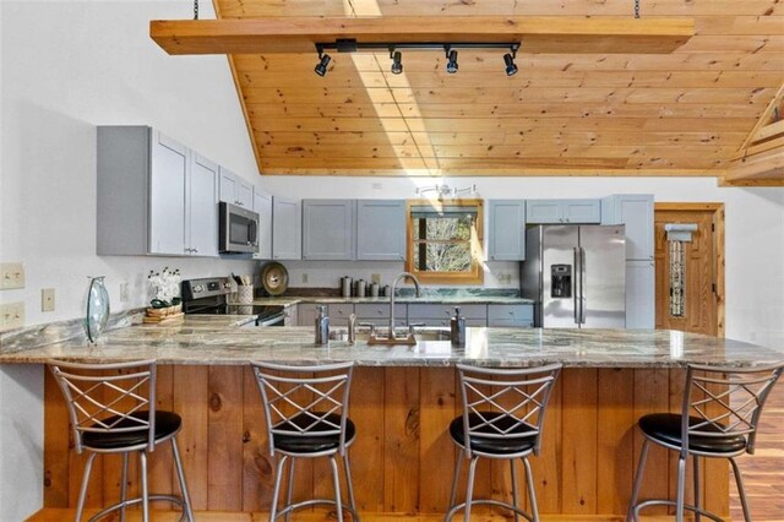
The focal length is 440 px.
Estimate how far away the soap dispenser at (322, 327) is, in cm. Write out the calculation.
Edge pixels: (322, 304), (322, 345)
Physical size: about 20.8 cm
Size in the image = 345 - 304 = 41 px
Distance from the camera = focal length * physical size / size in the image = 440 * 20.8 / 41 = 223.2 cm
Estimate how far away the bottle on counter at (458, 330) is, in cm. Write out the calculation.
Edge pixels: (457, 306), (457, 348)
Physical size: about 20.8 cm
Size in the image = 348 - 306 = 42 px
Distance from the camera = focal length * physical size / size in the image = 440 * 20.8 / 42 = 217.9 cm
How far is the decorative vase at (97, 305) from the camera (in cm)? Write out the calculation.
Edge pixels: (99, 276), (94, 342)
Physical size: about 33.8 cm
Size in the image = sqrt((99 - 94)^2 + (342 - 276)^2) = 66 px
Distance from the camera = focal length * physical size / size in the image = 440 * 33.8 / 66 = 225.3 cm
